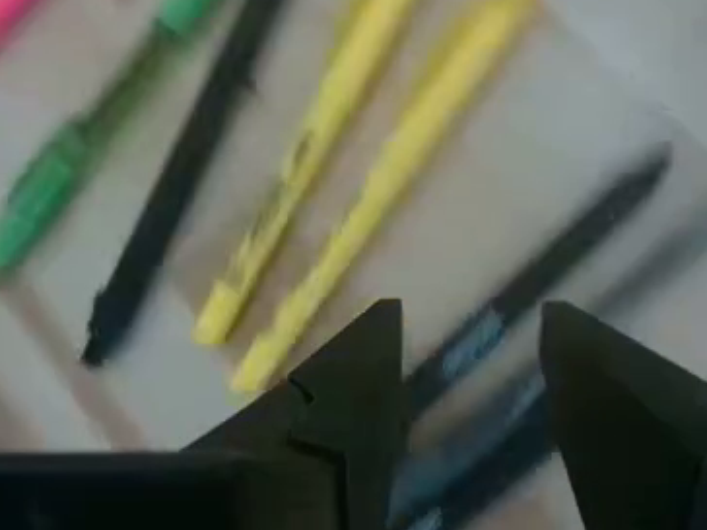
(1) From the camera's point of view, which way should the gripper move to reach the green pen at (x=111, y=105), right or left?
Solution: left
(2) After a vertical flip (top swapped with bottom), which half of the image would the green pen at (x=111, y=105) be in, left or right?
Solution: left
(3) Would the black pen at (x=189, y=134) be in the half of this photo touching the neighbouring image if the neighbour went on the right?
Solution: no
